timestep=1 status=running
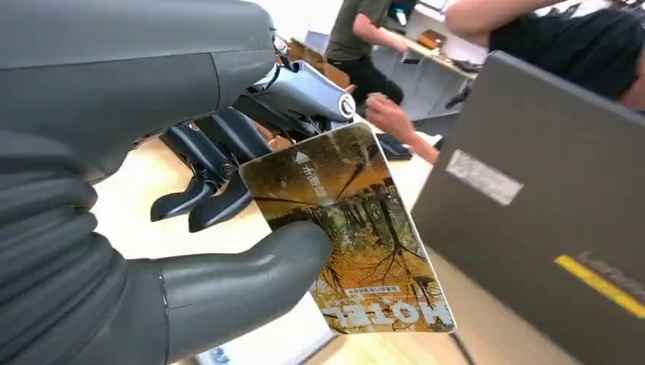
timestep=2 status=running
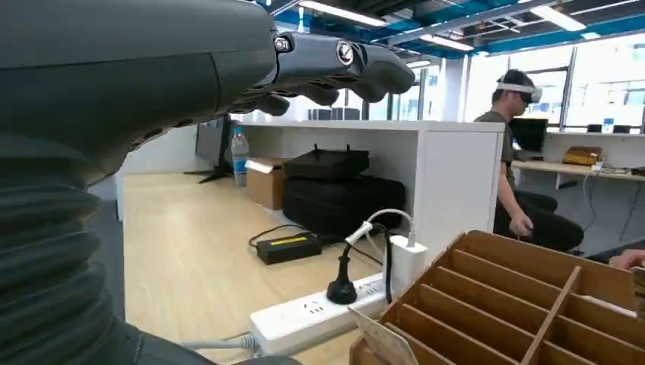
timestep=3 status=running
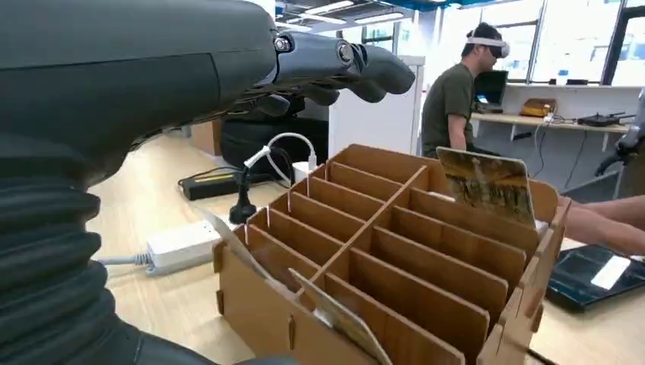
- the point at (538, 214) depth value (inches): 8.6
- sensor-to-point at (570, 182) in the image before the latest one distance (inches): 87.2
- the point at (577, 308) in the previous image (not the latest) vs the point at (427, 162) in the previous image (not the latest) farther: point at (427, 162) in the previous image (not the latest)
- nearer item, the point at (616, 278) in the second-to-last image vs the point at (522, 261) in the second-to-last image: point at (616, 278) in the second-to-last image
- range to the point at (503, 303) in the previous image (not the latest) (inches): 10.1
